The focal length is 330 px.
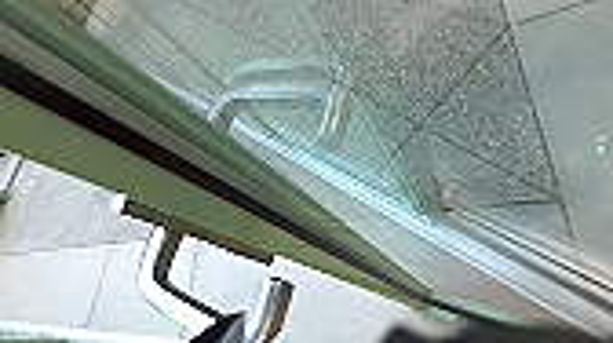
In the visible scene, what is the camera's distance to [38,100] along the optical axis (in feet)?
0.40

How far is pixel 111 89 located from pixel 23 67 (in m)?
0.03

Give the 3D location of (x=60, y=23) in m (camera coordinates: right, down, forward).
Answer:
(-0.101, -0.062, 0.135)

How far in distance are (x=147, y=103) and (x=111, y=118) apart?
2.3 cm

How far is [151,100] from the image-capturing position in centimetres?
17.0

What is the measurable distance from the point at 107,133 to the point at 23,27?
0.05m

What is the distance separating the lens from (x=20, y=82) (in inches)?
4.56

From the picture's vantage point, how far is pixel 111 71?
0.15m

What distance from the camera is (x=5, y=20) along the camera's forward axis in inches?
4.25

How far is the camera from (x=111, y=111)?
0.485 feet

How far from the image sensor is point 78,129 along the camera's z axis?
0.14 m

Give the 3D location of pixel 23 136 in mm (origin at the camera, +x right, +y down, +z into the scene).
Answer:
(-106, -14, 124)

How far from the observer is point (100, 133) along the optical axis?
0.14 m

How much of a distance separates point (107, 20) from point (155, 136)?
12.4cm

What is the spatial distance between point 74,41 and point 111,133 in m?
0.04

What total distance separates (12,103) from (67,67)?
2.6cm

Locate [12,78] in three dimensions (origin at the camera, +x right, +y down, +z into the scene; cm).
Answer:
(-10.2, -3.3, 11.4)

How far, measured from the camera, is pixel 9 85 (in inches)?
4.44
